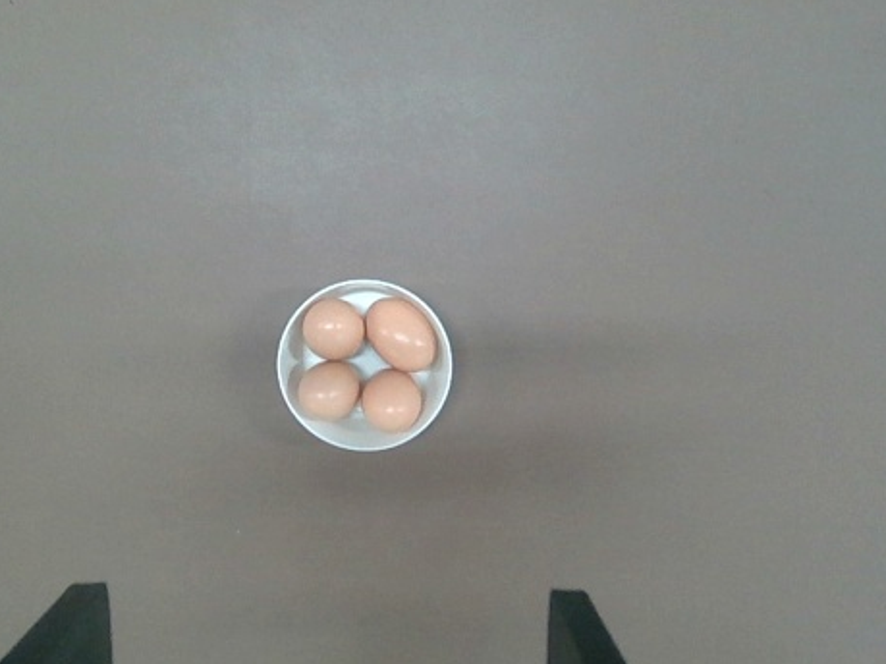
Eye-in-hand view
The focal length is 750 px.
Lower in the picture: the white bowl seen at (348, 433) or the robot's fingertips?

The robot's fingertips

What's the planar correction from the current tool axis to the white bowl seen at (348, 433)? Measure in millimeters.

Left: 12mm; down: 51mm

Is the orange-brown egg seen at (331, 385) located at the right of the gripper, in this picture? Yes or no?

No

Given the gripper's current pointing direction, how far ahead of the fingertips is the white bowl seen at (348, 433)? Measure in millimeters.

358mm

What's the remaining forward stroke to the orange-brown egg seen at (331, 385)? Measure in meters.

0.346m

